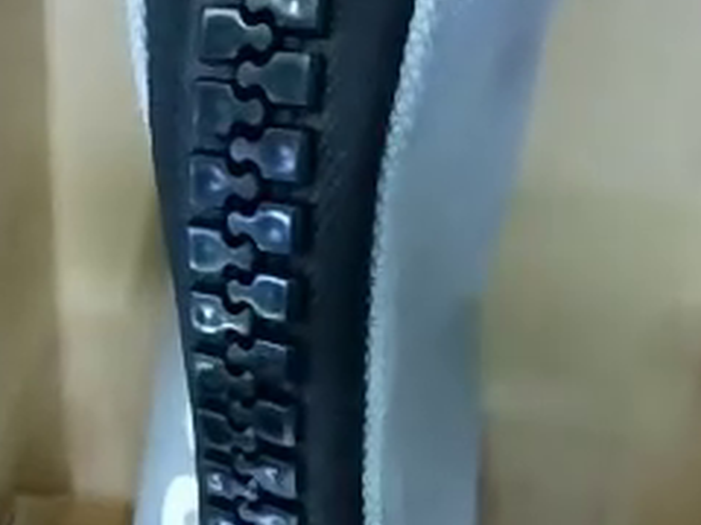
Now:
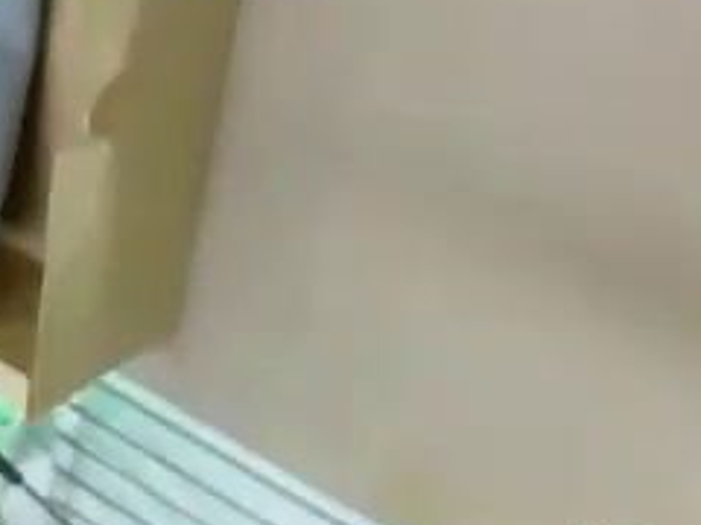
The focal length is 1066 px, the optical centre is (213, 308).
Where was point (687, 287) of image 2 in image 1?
out of view
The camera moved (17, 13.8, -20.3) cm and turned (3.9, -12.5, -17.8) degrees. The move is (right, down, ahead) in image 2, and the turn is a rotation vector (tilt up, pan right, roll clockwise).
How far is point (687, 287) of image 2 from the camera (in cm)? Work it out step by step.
In image 1: out of view, so can't triangulate
Estimated depth ~ 30.5 cm
